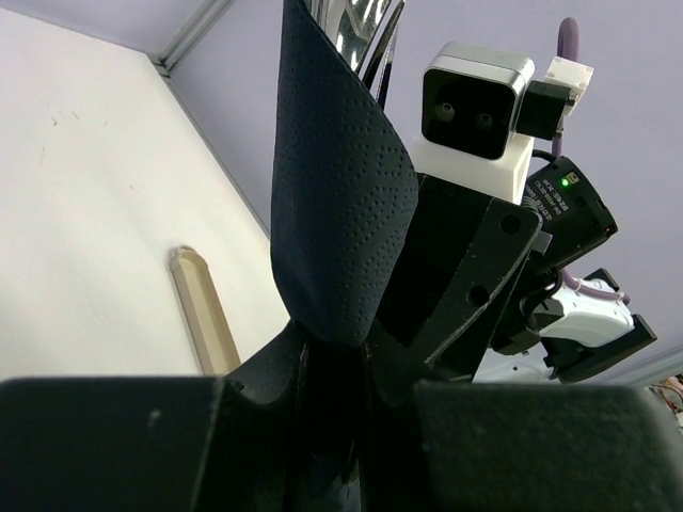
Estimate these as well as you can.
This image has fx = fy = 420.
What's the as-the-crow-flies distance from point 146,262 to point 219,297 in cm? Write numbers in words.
eleven centimetres
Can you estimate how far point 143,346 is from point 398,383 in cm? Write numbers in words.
forty-six centimetres
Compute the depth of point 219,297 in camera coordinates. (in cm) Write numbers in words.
sixty-one centimetres
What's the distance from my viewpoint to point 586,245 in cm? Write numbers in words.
twenty-five centimetres
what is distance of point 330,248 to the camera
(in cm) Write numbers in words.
nine centimetres
